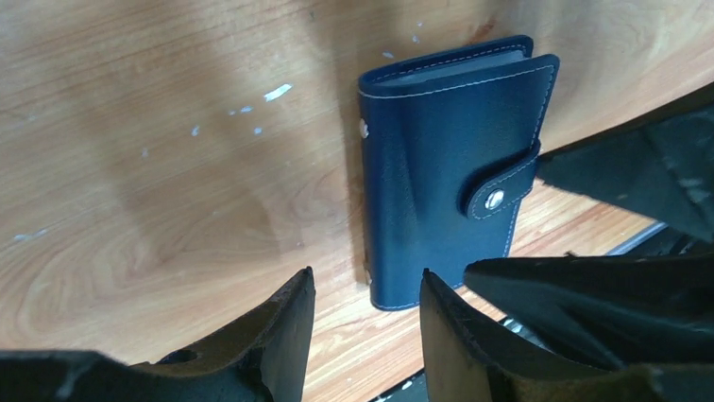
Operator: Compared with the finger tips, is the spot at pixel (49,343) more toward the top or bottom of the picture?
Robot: bottom
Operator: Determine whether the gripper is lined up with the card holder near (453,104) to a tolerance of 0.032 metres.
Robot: no
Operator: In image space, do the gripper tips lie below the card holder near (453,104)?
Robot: yes
